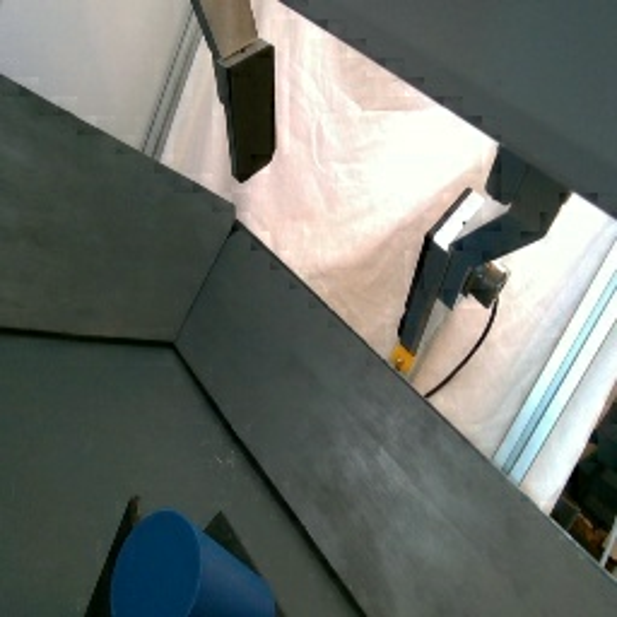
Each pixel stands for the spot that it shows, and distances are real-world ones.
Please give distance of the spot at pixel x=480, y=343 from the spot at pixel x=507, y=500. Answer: 17 centimeters
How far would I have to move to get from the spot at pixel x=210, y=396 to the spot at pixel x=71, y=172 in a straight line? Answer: 27 centimeters
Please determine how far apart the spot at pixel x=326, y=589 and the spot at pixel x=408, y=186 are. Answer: 46 centimeters
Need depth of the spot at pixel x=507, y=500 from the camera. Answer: 42 centimeters
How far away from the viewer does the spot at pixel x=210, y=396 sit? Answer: 50 centimeters
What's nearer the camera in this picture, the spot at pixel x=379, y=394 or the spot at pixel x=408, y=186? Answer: the spot at pixel x=379, y=394
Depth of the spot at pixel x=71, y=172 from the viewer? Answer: 45 centimeters
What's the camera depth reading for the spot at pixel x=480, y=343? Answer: 54 centimeters
